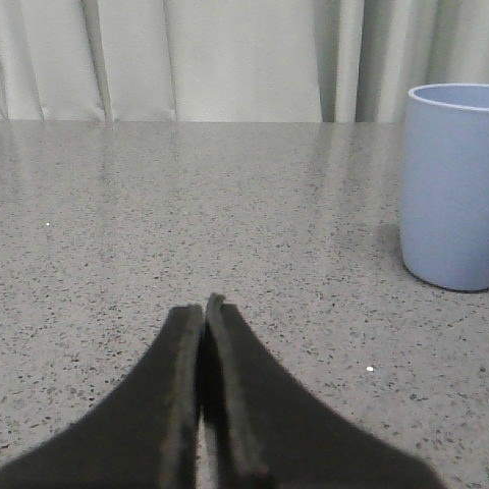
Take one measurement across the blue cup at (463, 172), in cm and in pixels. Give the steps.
Actual span ≈ 12.2 cm
Edges: (463, 84), (463, 291)
Apparent span = 291 - 84 = 207 px
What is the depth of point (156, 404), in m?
0.074
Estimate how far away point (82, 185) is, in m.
0.451
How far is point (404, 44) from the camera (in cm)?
63.6
